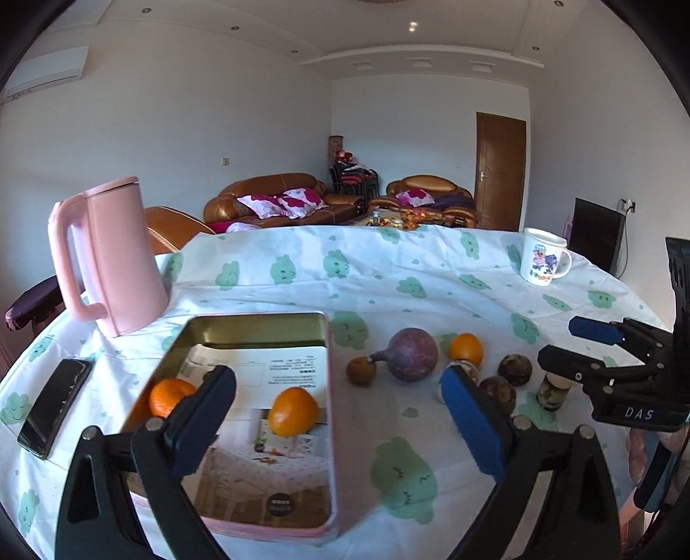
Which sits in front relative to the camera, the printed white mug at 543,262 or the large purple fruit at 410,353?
The large purple fruit
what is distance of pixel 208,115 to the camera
~207.1cm
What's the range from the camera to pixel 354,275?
~43.9cm
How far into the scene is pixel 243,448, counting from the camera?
~16.6cm
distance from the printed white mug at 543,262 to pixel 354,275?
~36.8cm
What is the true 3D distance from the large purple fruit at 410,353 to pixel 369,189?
~421.8cm
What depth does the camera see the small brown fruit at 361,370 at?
~22.4cm
